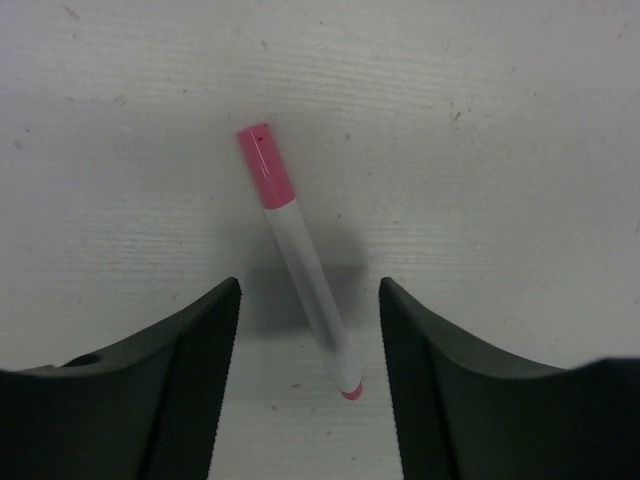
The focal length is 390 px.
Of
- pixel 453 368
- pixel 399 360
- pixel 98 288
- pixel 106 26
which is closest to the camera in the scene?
pixel 453 368

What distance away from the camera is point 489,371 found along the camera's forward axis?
0.214 ft

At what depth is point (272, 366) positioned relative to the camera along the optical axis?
17.3 cm

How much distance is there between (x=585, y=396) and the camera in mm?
39

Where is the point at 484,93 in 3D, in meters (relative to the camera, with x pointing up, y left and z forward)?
(0.058, -0.061, 0.150)

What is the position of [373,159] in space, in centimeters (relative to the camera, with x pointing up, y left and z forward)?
(3.3, -1.9, 15.3)

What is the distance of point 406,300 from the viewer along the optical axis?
0.120 m

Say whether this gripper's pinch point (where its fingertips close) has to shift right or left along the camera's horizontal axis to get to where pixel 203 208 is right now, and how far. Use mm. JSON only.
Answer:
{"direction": "left", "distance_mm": 39}

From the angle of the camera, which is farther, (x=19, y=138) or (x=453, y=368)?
(x=19, y=138)

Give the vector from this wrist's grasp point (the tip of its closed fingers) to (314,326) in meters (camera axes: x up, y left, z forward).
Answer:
(-0.011, -0.003, 0.017)

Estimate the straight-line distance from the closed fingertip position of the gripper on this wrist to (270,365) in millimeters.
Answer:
42

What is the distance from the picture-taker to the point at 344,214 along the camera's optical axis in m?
0.157

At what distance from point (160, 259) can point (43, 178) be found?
0.050m

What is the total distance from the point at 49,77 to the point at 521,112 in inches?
6.88

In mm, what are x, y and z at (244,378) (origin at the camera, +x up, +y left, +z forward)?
(-60, 36, 173)

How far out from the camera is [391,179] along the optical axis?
0.156 metres

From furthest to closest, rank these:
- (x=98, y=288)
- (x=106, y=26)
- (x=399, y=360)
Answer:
(x=98, y=288) > (x=106, y=26) > (x=399, y=360)

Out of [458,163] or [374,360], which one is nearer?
[458,163]

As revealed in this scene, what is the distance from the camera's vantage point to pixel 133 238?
0.151 metres

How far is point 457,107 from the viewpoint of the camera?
0.151 m

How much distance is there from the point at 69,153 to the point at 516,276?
0.188 m

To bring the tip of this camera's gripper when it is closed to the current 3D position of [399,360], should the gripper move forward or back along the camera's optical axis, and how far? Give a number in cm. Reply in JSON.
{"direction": "back", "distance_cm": 3.8}

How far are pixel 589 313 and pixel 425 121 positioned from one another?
0.122 m

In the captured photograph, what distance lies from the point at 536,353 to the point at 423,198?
0.098m

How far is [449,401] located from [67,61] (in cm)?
15.7

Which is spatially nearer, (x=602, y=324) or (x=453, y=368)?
(x=453, y=368)

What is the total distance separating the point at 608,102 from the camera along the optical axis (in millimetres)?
156
